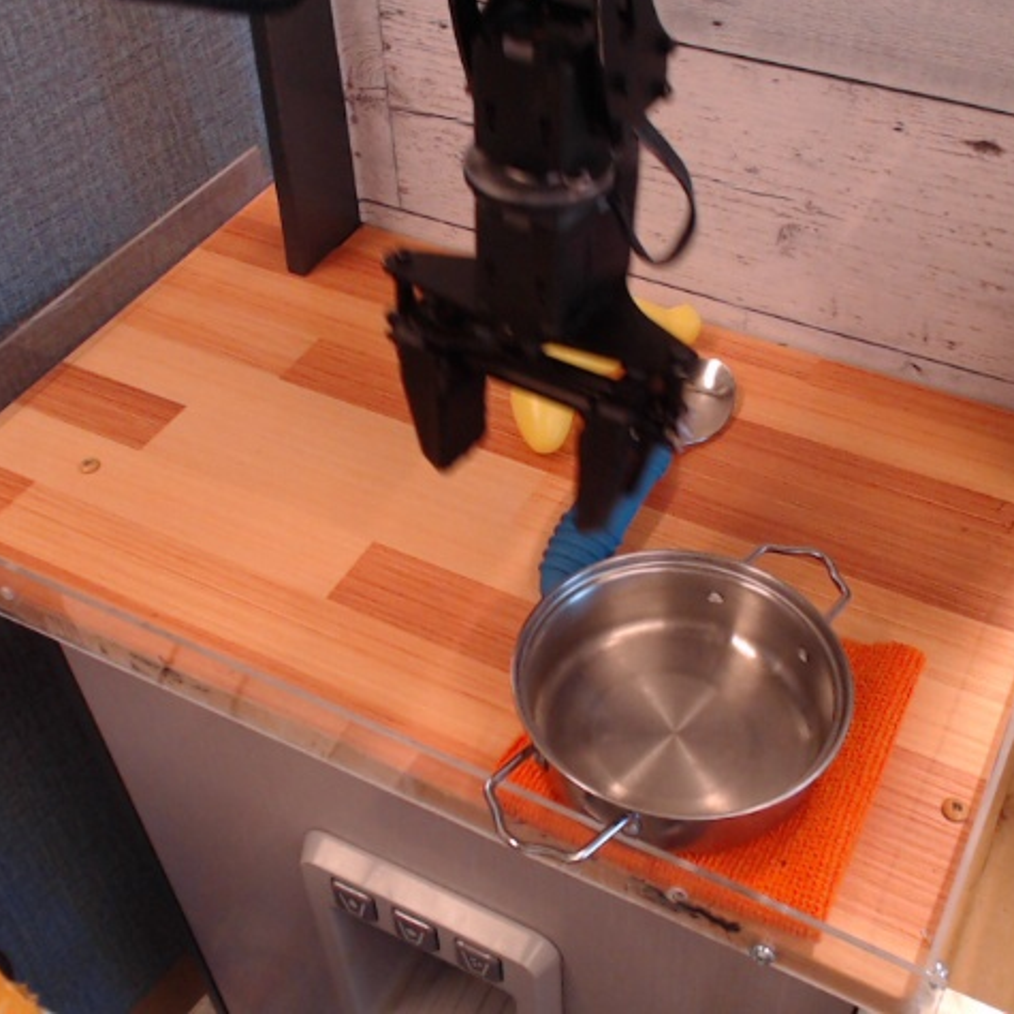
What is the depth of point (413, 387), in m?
0.397
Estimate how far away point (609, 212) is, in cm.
35.8
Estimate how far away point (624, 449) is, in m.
0.367
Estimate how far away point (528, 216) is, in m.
0.340
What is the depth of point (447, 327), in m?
0.392
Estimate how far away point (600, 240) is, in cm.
36.0
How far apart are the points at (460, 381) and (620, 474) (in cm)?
6.6
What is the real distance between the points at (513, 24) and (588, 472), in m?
0.126
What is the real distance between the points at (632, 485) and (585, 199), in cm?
10.5
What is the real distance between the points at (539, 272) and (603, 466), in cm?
6.1
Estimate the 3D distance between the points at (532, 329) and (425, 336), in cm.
3.9
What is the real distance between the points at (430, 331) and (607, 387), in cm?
5.6
